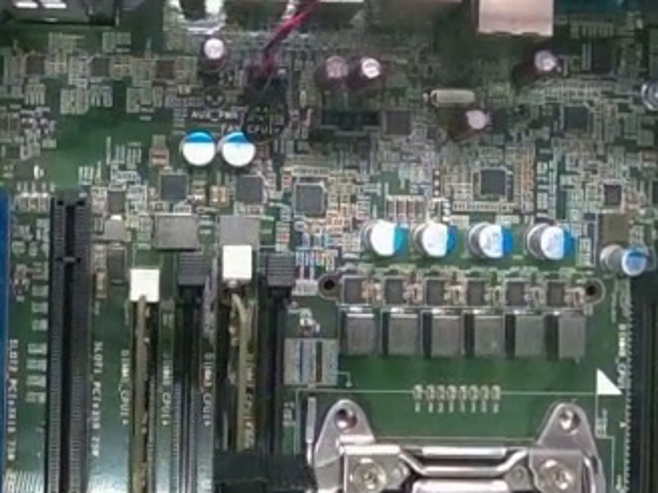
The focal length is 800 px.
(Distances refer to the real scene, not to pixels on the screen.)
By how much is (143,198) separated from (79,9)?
4.8 cm

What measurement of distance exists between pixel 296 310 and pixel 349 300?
0.043 ft

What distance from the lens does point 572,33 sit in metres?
0.208

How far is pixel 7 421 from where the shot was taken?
0.617 feet

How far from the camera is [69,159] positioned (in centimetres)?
18.7

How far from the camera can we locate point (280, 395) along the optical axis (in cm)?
19.8

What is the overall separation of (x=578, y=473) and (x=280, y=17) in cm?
13.4

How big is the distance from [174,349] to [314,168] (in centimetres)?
5.6

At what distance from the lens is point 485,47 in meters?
0.190

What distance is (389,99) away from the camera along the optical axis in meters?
0.201

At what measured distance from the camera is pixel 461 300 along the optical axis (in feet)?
0.674

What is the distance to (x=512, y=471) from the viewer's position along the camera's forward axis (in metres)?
0.209

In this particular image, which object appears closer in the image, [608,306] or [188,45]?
[188,45]

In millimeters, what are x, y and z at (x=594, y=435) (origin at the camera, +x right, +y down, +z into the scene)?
(65, 47, 215)

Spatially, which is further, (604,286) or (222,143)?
(604,286)

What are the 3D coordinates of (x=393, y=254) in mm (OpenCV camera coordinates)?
(15, 2, 203)

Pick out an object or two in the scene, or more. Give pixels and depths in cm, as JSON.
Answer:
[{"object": "processor socket", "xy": [453, 471], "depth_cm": 20.4}]
